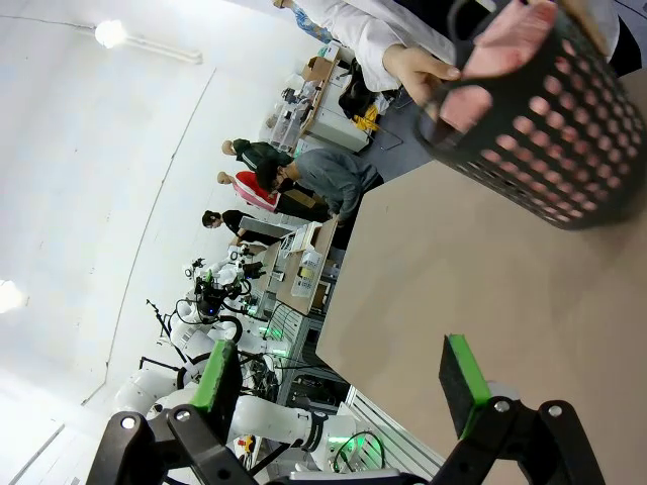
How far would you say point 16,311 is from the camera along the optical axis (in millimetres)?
3773

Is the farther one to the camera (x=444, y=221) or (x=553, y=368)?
(x=444, y=221)

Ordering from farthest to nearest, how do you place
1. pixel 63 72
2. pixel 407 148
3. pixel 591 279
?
pixel 63 72 → pixel 407 148 → pixel 591 279

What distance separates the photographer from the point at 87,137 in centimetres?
405.7

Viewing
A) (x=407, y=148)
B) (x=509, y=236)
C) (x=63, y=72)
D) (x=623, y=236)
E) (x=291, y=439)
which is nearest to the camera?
(x=623, y=236)

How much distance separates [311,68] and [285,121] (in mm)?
1084

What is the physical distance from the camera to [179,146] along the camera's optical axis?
15.008ft

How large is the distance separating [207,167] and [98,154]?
1567 mm

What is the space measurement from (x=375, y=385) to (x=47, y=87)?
560.4 centimetres

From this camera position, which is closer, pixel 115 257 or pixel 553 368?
pixel 553 368

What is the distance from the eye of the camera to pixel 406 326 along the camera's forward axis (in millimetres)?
743

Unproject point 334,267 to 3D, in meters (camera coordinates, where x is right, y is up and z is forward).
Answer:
(0.052, -0.113, 2.245)

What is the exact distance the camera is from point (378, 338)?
0.84 m

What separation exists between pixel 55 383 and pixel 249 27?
550.0 cm

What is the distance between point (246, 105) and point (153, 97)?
134.6 centimetres

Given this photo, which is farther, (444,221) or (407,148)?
(407,148)

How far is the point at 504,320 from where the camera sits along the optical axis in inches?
19.23

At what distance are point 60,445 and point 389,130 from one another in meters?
5.34

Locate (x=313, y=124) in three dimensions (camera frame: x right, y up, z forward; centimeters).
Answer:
(-13.6, 144.2, 409.4)

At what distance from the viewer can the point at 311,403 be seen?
2.50m

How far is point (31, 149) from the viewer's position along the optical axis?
12.181 ft

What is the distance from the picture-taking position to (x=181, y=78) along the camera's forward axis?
4.51m

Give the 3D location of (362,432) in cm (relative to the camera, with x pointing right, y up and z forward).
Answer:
(10.7, -53.5, 96.9)
